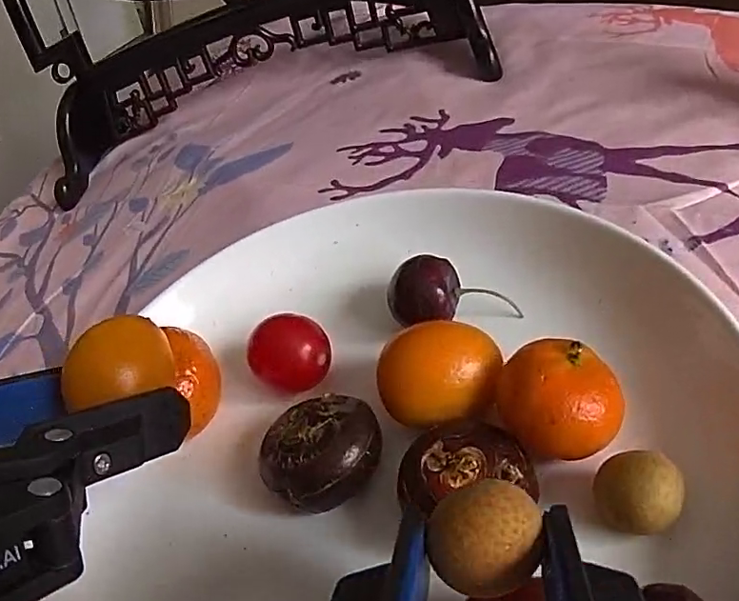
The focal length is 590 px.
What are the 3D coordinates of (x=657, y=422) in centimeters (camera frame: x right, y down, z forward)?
(8.9, 3.7, 16.3)

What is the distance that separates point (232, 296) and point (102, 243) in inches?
7.87

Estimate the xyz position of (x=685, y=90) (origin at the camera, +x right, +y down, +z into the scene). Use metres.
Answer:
(0.199, -0.147, 0.331)

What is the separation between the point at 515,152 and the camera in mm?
311

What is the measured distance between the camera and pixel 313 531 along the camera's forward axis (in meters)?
0.179

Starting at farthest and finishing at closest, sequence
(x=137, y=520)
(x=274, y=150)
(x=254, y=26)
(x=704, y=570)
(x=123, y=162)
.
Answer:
1. (x=123, y=162)
2. (x=254, y=26)
3. (x=274, y=150)
4. (x=137, y=520)
5. (x=704, y=570)

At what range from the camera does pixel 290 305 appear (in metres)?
0.251

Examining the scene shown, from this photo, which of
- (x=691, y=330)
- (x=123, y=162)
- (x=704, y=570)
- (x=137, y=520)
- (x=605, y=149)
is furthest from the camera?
(x=123, y=162)

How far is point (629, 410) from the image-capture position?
172 millimetres

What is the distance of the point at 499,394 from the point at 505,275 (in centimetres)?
7.0

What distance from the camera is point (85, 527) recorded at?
0.194 metres

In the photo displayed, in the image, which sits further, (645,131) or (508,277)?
(645,131)

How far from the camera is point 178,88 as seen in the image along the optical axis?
1.630 feet

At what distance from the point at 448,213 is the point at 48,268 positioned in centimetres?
32.7

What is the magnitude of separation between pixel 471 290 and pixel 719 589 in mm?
143

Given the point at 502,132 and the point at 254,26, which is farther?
the point at 254,26

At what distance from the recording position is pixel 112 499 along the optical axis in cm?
20.6

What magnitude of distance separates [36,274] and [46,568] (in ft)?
1.256

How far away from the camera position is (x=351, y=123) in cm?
39.2

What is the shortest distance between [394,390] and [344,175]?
0.614 feet

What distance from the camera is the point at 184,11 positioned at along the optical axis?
131.1 centimetres

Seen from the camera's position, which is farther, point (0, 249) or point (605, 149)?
point (0, 249)

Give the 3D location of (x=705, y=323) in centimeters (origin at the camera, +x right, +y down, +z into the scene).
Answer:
(10.4, 0.5, 16.2)
